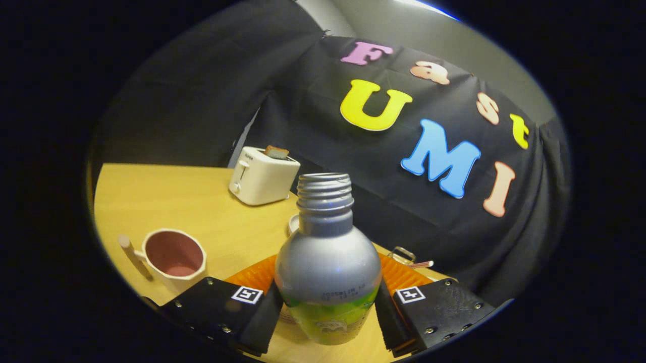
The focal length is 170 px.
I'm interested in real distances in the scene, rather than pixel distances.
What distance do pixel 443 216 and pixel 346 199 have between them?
67.4 centimetres

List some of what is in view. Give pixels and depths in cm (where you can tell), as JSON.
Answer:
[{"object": "yellow wooden table", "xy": [166, 201]}, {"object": "uncapped silver metal bottle", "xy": [327, 262], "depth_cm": 7.6}, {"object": "white toaster", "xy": [262, 175], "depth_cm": 45.1}, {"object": "pink-lined cream cup", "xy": [174, 258]}]

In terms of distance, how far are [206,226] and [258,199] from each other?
0.20 metres

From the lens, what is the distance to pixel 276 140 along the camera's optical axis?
839 millimetres

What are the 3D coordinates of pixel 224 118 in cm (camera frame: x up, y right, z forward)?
(46.0, -59.3, 74.2)

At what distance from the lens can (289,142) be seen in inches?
31.81

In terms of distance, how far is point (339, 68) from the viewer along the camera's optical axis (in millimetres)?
704

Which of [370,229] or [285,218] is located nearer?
[285,218]

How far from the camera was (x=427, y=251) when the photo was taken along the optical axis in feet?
1.89

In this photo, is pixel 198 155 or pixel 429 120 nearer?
pixel 429 120

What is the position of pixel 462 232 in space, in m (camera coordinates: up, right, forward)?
(-0.223, 0.589, 0.514)

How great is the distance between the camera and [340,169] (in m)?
0.71

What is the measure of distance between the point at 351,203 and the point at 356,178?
612 mm

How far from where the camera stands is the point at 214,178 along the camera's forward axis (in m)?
0.53

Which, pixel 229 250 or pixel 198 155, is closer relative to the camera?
pixel 229 250

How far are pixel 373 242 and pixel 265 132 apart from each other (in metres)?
0.87

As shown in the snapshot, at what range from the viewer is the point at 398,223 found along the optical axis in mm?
626

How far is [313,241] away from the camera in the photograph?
0.08 meters
